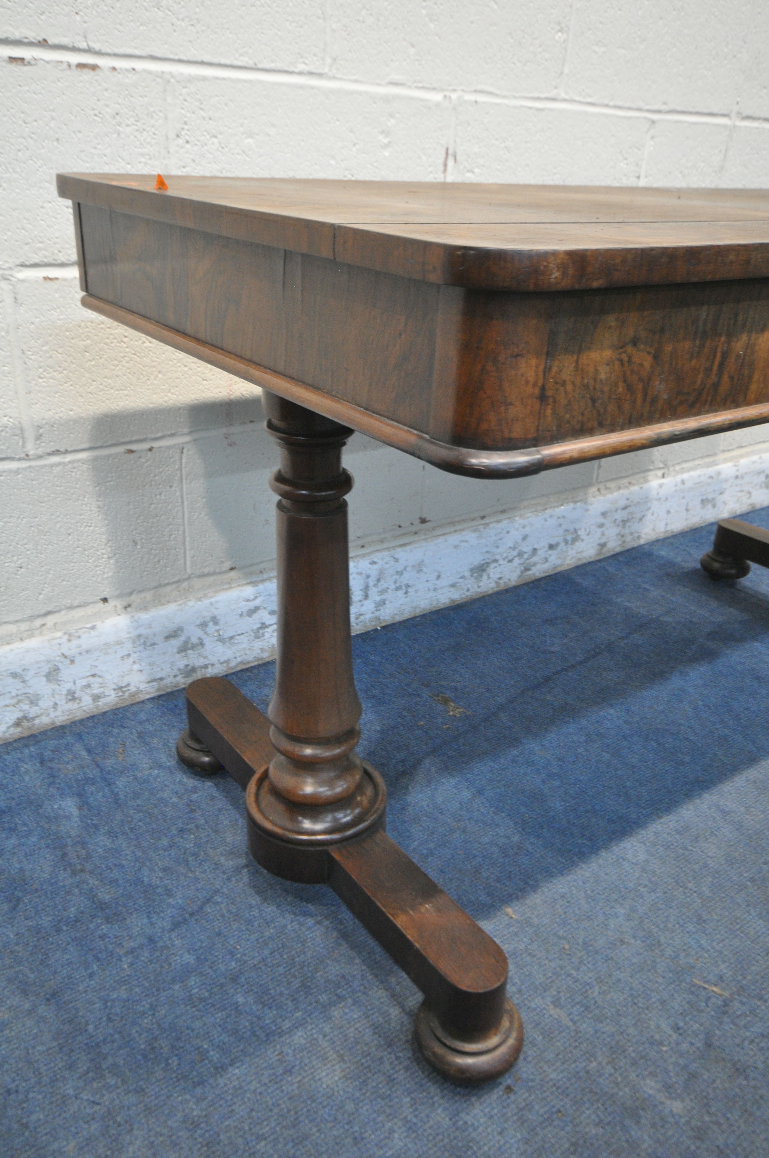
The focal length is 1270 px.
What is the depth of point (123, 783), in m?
1.541
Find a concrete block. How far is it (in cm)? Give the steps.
Pixel: (303, 131)
Edges: (171, 122), (447, 138)
Size in pixels = √((447 - 171)² + (138 - 122)²) = 276 px
Physical size ≈ 34.8 cm
Distance from the camera = focal length · physical size / size in pixels = 1270 · 34.8 / 276 = 160.1 cm
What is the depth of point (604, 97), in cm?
191.5
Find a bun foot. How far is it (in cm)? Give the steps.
Pixel: (469, 1052)
Edges: (417, 1043), (520, 1049)
Size in pixels = √((520 - 417)² + (1049 - 1043)²) = 103 px
Physical size ≈ 9.6 cm
Distance from the camera = focal length · physical size / size in pixels = 1270 · 9.6 / 103 = 118.4 cm
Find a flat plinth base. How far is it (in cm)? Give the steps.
Pixel: (370, 887)
Edges: (196, 682), (515, 1057)
Size in pixels = √((515 - 196)² + (1057 - 682)²) = 492 px
Physical size ≈ 50.1 cm
Distance from the camera = focal length · physical size / size in pixels = 1270 · 50.1 / 492 = 129.3 cm
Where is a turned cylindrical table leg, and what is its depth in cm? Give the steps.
Pixel: (313, 661)
Edges: (309, 411), (313, 877)
Size in pixels = √((313 - 309)² + (877 - 411)²) = 466 px
Physical size ≈ 47.8 cm
Distance from the camera = focal length · physical size / size in pixels = 1270 · 47.8 / 466 = 130.3 cm
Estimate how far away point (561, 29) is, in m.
1.812
